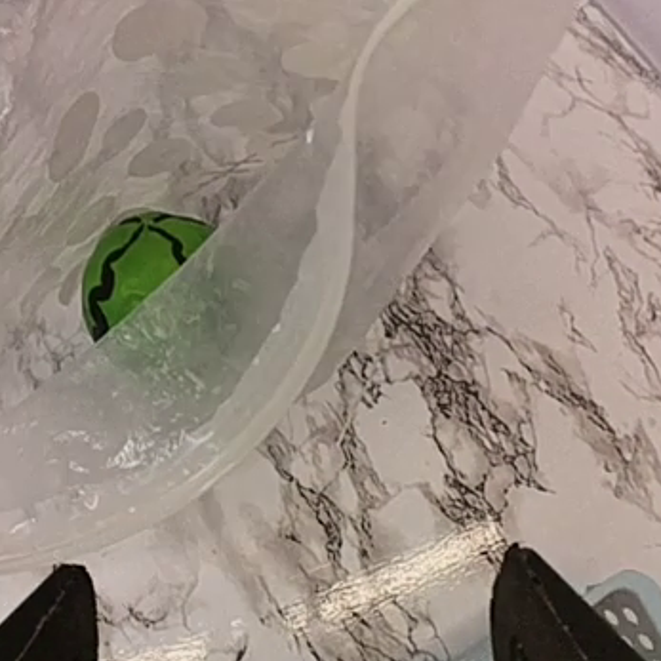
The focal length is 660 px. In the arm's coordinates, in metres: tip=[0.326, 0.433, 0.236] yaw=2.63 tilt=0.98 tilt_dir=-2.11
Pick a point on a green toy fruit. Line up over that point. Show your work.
Green toy fruit: pixel (147, 246)
Going straight down, the gripper lands at: (267, 608)
Offset right in the image ≈ -0.057 m
Offset up in the image ≈ 0.156 m
Image right, in the arm's axes = (cos(yaw), sin(yaw)) = (cos(2.63), sin(2.63)) = (-0.872, 0.490)
Image up, in the arm's axes = (-sin(yaw), cos(yaw)) = (-0.490, -0.872)
Move = offset right × image right + offset up × image up = -0.057 × (-0.872, 0.490) + 0.156 × (-0.490, -0.872) = (-0.027, -0.164) m
Target = tip + move = (0.326, 0.433) + (-0.027, -0.164) = (0.299, 0.269) m
Distance to move = √((-0.027)² + (-0.164)²) = 0.166 m
Lined up before moving (within 0.02 m)? 0.166 ≥ 0.02, so no
